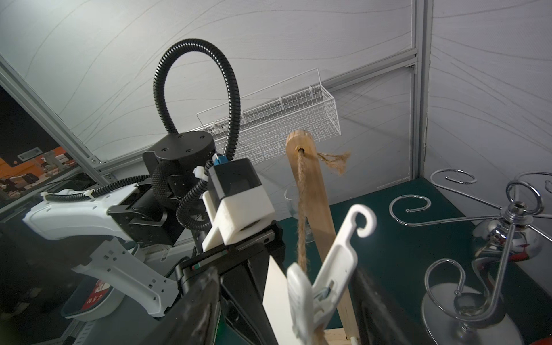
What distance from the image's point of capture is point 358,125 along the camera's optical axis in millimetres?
596

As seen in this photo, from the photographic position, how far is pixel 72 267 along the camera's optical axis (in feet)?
1.102

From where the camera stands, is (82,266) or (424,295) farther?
(424,295)

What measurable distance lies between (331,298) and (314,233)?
0.488 feet

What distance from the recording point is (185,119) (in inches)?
22.39

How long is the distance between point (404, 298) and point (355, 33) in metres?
0.606

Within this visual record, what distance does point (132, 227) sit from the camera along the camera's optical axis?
0.781 ft

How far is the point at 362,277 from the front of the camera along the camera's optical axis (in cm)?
8.4

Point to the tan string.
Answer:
[302, 209]

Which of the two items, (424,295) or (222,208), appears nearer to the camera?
(222,208)

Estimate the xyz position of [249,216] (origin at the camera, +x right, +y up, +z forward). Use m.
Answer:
(-0.022, -0.031, 0.132)

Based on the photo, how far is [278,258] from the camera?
0.179 meters

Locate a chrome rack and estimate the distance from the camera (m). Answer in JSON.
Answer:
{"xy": [478, 268], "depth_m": 0.262}

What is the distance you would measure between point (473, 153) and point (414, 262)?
0.282 m

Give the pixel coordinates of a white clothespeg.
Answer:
(337, 263)

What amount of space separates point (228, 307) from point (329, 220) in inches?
4.87

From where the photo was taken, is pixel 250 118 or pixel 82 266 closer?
pixel 82 266

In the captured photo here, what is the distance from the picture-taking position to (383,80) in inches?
21.22

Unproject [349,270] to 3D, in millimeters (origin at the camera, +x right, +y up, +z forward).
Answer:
(27, -39, 79)

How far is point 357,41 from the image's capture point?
1.623 ft
